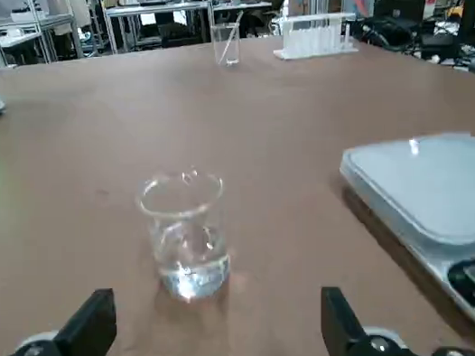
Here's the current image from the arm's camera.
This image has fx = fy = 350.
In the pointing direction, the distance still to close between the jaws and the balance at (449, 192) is 11.5 cm.
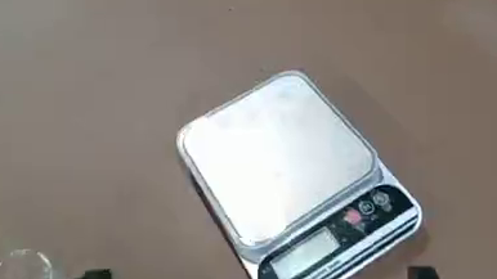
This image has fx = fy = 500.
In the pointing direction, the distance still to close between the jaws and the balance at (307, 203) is 25.4 cm.
